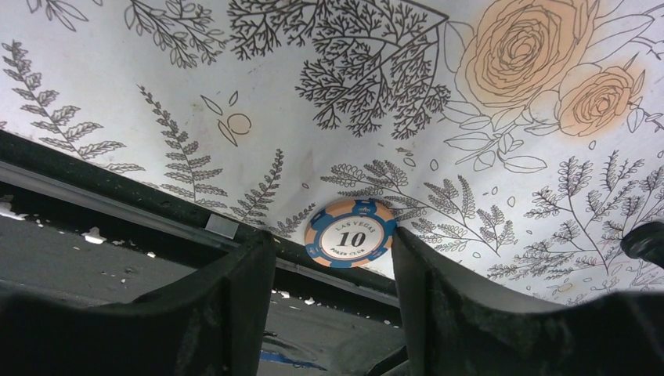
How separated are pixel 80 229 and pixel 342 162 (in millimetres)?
100

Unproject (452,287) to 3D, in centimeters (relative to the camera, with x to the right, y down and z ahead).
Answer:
(2.7, 2.2, 7.9)

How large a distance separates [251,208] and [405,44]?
78 millimetres

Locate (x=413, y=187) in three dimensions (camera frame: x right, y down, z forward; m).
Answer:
(0.031, -0.002, 0.134)

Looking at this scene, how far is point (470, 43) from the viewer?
0.10 m

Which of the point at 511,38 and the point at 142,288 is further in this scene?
the point at 142,288

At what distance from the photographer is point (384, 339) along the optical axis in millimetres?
217

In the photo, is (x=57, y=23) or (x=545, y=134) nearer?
(x=57, y=23)

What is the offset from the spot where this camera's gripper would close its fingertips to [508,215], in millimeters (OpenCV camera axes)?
(80, -7, 5)

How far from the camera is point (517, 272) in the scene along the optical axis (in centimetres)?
19.0

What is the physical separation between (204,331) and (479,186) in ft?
0.38

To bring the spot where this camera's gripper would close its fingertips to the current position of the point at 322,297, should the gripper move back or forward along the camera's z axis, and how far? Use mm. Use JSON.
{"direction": "forward", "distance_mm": 29}

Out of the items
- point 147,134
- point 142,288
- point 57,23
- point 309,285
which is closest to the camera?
point 57,23

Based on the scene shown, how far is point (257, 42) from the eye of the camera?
9.0cm

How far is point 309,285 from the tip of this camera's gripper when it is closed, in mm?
40

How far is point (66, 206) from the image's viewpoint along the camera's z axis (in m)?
0.12

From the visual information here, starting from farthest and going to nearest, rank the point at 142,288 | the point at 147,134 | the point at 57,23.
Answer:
the point at 142,288 → the point at 147,134 → the point at 57,23

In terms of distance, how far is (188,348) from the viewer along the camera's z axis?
2.38 inches

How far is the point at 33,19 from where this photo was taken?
80mm

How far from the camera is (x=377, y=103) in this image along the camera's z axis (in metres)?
0.11

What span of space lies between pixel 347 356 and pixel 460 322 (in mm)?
181

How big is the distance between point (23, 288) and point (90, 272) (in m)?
0.03

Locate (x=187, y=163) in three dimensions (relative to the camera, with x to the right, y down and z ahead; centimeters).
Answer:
(-4.9, -0.9, 11.2)

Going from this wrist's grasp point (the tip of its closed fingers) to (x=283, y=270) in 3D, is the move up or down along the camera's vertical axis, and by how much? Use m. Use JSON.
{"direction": "down", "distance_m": 0.020}

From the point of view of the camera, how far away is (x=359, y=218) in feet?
0.45

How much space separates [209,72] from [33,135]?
0.06 meters

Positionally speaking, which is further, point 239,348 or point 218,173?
point 218,173
